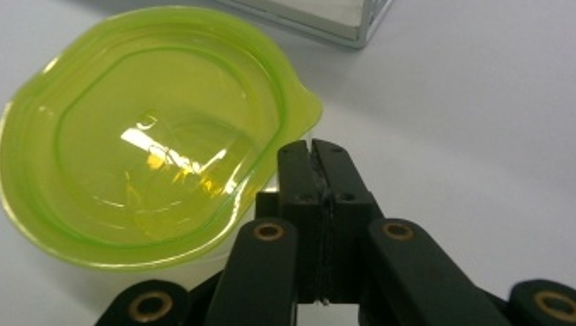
camera-nearest of point <346, 226> and point <203, 133> - point <346, 226>
depth to the round green plastic container at pixel <147, 142> - 16 cm
additional distance point <488, 285> beyond point <285, 236> - 8 cm
farther of point <104, 215> and point <554, 163> - point <554, 163>
